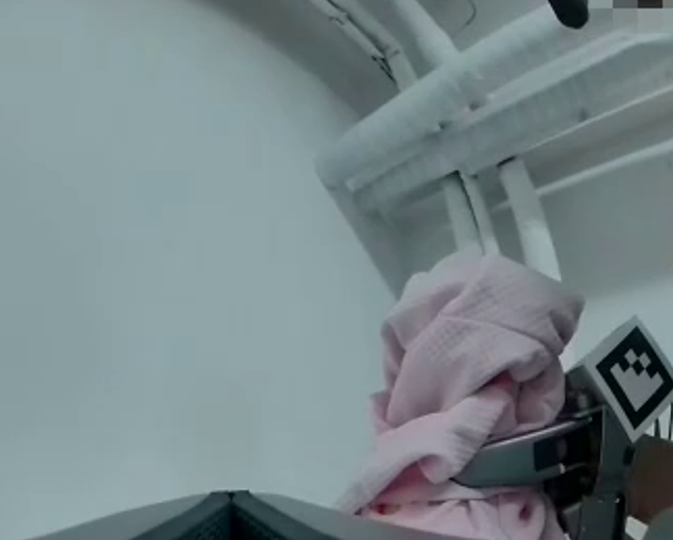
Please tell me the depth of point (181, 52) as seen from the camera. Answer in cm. Point (181, 52) sits about 76.5 centimeters away.
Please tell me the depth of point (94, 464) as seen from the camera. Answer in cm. Point (94, 464) sits about 30.0 centimeters away.
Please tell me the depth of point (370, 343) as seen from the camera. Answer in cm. Point (370, 343) sits about 94.0 centimeters away.
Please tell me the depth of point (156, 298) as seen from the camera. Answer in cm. Point (156, 298) sits about 47.7 centimeters away.
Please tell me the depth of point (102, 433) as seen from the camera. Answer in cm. Point (102, 433) sits about 32.7 centimeters away.
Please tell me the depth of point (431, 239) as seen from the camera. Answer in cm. Point (431, 239) sits about 128.7 centimeters away.
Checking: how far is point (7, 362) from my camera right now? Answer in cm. The camera is 25.8 centimeters from point (7, 362).
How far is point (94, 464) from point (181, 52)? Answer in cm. Somewhere around 103.0 centimeters.
